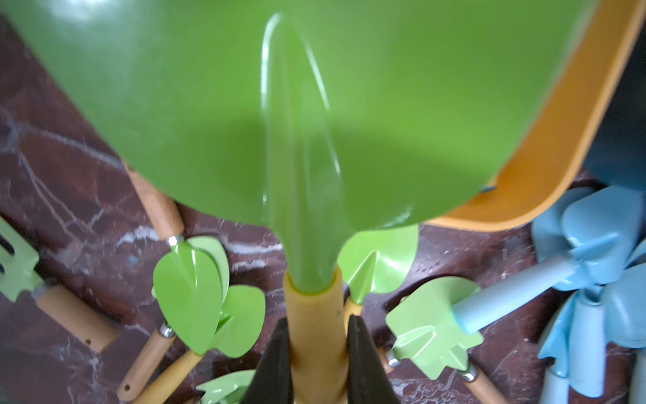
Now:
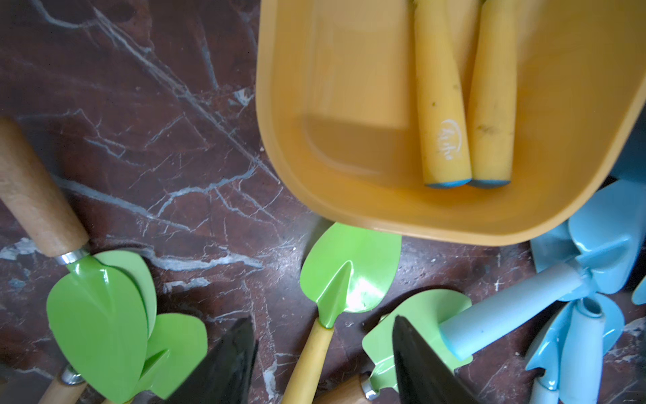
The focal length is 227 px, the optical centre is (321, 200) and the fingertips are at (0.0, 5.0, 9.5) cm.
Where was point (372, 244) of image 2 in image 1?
[395, 237]
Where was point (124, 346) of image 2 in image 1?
[204, 309]
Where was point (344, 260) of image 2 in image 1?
[372, 249]
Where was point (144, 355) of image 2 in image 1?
[218, 317]
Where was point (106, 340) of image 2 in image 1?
[191, 304]
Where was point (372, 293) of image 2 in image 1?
[394, 277]
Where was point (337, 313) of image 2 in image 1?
[365, 293]
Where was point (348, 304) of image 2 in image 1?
[374, 286]
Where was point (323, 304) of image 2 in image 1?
[354, 285]
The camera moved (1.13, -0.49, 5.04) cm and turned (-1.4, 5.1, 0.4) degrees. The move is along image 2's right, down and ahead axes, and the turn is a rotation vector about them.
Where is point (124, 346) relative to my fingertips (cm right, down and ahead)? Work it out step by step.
In image 1: (204, 309)
Lens distortion: small
Without the rotation = (204, 309) rotated by (1.4, -5.1, -0.4) degrees = (180, 309)
Shift in x = 180 - 124 = 56 px
Pixels from centre = 180 - 321 = -141 px
Depth = (focal length × move right - pixels from centre × move ahead) / shift = (227 × 1.13 - (-141) × 5.04) / 56 = (256.51 - (-710.64)) / 56 = 967.15 / 56 = 17.3 cm
Right of the camera ≈ -15.2 cm
Down from the camera ≈ 10.4 cm
Offset = (right, down, depth) - fingertips = (-15.2, 10.4, 17.3) - (0.0, 5.0, 9.5) = (-15.2, 5.4, 7.8) cm
Between the fingers? no
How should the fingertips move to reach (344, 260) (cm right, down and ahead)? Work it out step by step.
In image 1: (372, 249)
Lens distortion: small
Without the rotation = (372, 249) rotated by (1.4, -5.1, -0.4) degrees = (351, 242)
Shift in y = 242 - 260 = -18 px
Pixels from centre = 242 - 200 = 42 px
Depth = (focal length × move down - pixels from centre × move ahead) / shift = (227 × (-0.49) - 42 × 5.04) / (-18) = (-111.23 - 211.68) / (-18) = -322.91 / (-18) = 17.9 cm
Right of the camera ≈ 1.8 cm
Down from the camera ≈ 4.4 cm
Offset = (right, down, depth) - fingertips = (1.8, 4.4, 17.9) - (0.0, 5.0, 9.5) = (1.8, -0.6, 8.4) cm
Between the fingers? no
